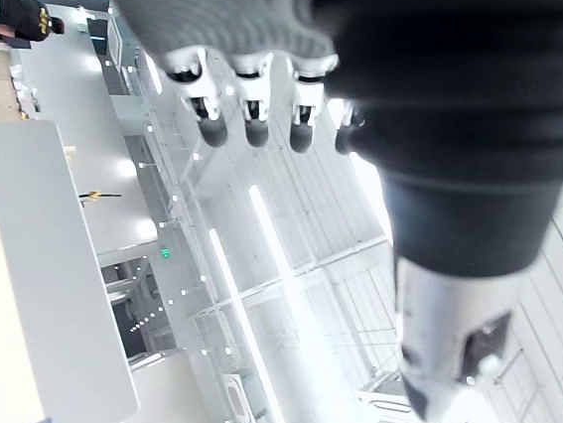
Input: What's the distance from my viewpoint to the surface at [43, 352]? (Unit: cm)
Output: Roughly 94.1 centimetres.
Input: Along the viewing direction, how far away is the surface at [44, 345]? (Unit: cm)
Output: Depth: 94.7 centimetres.
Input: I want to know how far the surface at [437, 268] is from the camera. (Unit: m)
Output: I'd say 0.098 metres.
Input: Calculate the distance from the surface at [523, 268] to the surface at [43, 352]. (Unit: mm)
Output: Straight line: 1237 millimetres.
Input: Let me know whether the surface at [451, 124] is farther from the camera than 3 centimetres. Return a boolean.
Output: true
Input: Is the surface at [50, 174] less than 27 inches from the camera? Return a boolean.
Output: false
